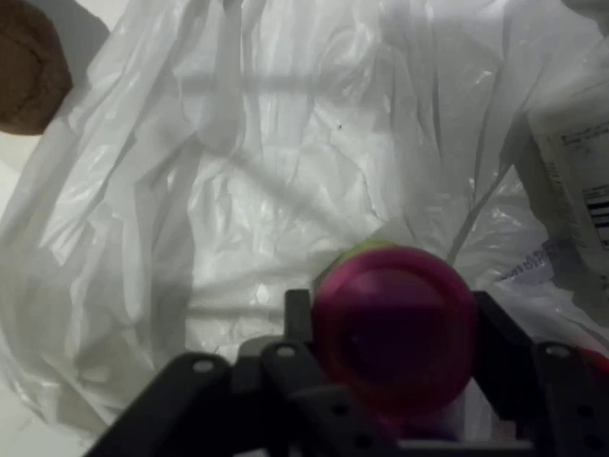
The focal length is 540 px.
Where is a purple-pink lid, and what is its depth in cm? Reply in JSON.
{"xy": [394, 300], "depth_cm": 15.3}
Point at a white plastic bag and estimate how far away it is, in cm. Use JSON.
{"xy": [292, 122], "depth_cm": 20.4}
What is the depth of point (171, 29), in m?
0.173
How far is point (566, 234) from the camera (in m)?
0.206
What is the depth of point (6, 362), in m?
0.164
